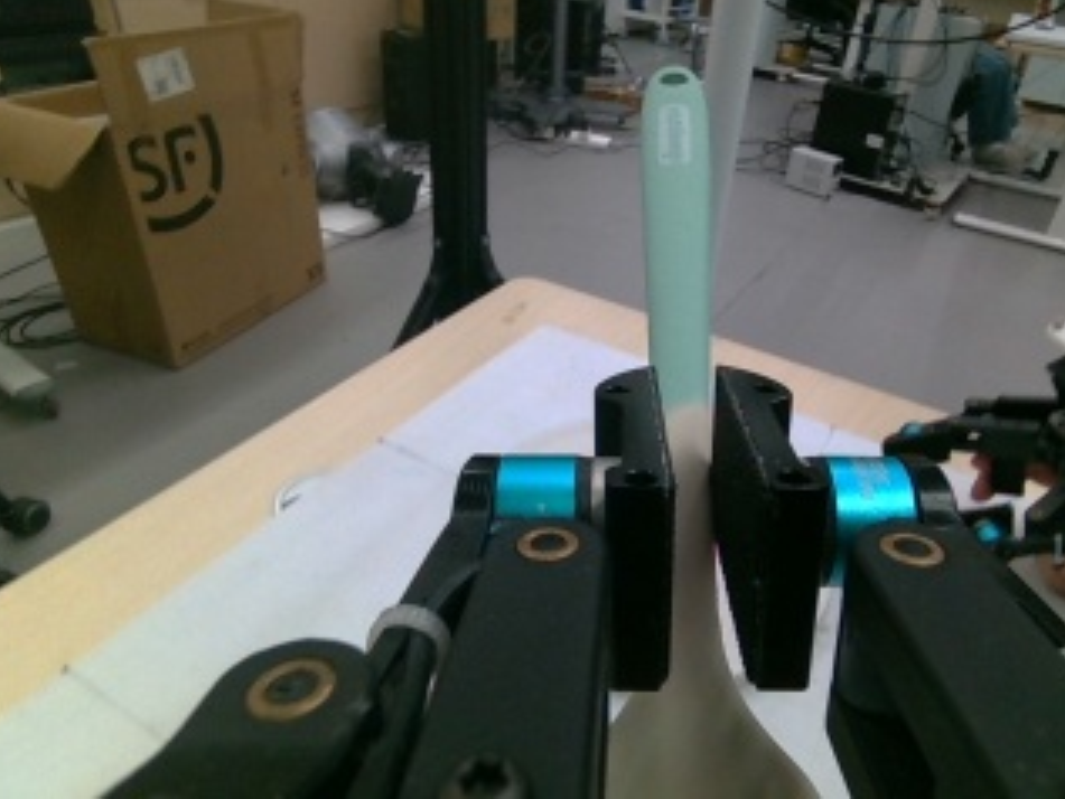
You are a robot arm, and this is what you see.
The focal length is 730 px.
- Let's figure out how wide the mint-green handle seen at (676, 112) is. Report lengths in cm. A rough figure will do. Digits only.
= 1
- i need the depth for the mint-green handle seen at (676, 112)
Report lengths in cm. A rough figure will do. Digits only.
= 13
